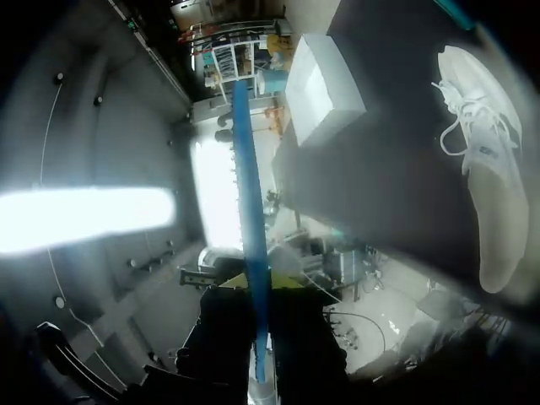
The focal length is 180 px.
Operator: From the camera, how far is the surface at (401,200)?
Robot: 0.3 m
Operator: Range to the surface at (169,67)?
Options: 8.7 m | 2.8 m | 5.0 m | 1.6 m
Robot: 2.8 m
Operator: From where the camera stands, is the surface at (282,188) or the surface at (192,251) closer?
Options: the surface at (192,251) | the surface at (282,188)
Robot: the surface at (282,188)
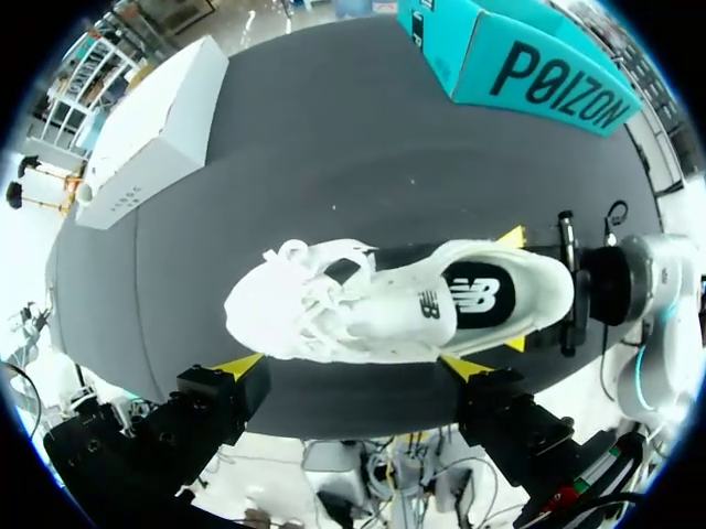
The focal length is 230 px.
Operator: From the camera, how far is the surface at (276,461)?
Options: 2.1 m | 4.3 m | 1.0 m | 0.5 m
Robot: 1.0 m
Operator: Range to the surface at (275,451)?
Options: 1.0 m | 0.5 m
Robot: 1.0 m
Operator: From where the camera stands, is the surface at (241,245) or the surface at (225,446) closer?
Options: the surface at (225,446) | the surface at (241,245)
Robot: the surface at (241,245)
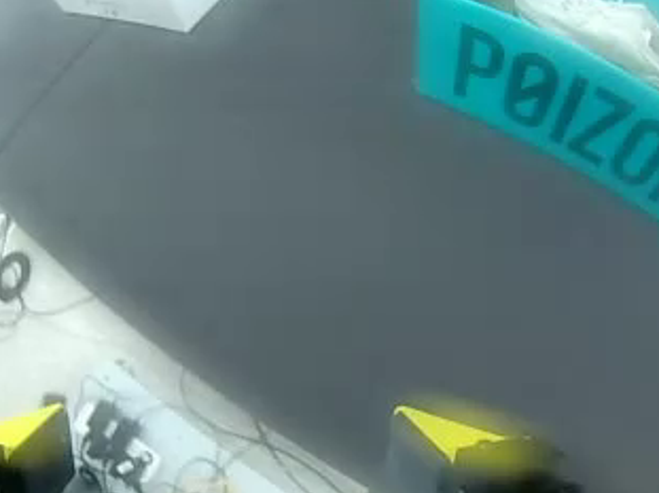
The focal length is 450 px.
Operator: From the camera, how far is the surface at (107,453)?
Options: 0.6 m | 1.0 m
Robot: 1.0 m
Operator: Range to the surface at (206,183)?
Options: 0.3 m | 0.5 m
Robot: 0.5 m
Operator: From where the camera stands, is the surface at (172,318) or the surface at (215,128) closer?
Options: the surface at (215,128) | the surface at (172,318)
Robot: the surface at (172,318)
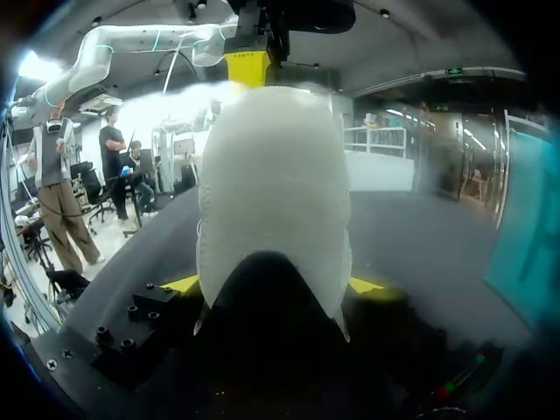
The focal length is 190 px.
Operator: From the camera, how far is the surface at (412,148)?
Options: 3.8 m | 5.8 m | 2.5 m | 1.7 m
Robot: 2.5 m
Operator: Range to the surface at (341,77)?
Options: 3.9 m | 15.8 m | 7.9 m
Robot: 3.9 m
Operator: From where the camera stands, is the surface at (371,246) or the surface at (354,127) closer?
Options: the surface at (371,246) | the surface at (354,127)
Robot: the surface at (371,246)
